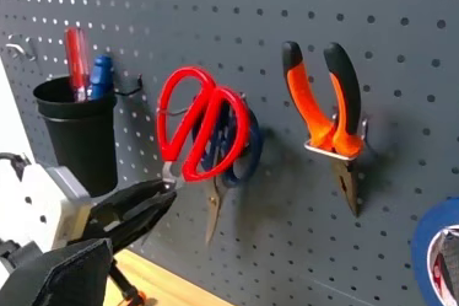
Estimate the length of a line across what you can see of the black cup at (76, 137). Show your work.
Real size ≈ 6.8 cm
Endpoints: (53, 146), (112, 124)
Size in pixels = √((112 - 53)² + (146 - 124)²) = 63 px
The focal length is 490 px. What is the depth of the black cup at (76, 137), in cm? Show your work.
Distance = focal length · real size / size in pixels = 490 · 6.8 / 63 = 52.9 cm
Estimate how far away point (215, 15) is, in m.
0.42
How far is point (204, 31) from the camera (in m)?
0.44
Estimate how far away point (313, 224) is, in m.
0.48
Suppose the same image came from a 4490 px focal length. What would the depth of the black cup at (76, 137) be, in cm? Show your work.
Distance = focal length · real size / size in pixels = 4490 · 6.8 / 63 = 484.6 cm
